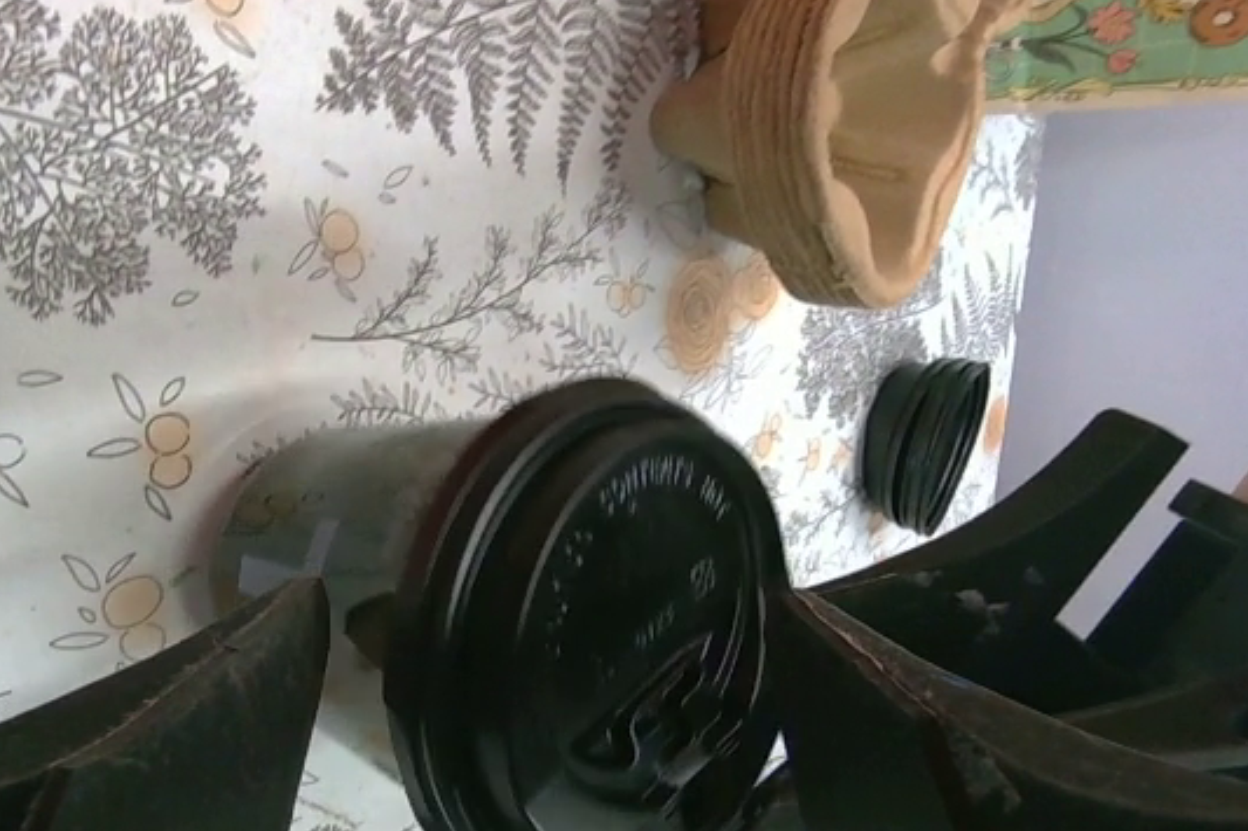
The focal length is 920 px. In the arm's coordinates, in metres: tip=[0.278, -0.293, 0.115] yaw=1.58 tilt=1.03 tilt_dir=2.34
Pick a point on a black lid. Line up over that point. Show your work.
Black lid: pixel (581, 736)
Going straight down, the gripper lands at: (547, 604)
Error right in the image ≈ -0.004 m
Error up in the image ≈ -0.018 m
Image right, in the arm's axes = (cos(yaw), sin(yaw)) = (cos(1.58), sin(1.58)) = (-0.009, 1.000)
Image up, in the arm's axes = (-sin(yaw), cos(yaw)) = (-1.000, -0.009)
Move = error right × image right + error up × image up = -0.004 × (-0.009, 1.000) + (-0.018) × (-1.000, -0.009) = (0.018, -0.004) m
New position = tip + move = (0.278, -0.293) + (0.018, -0.004) = (0.296, -0.297) m
Distance to move = √(0.018² + (-0.004)²) = 0.018 m
Lined up before the move (within 0.02 m)? 0.018 < 0.02, so yes
